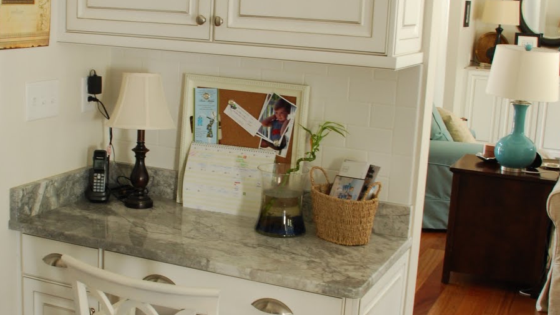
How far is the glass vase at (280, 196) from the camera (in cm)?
257.0
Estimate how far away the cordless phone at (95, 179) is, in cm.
288.3
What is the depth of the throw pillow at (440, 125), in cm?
562.1
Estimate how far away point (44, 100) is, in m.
2.709
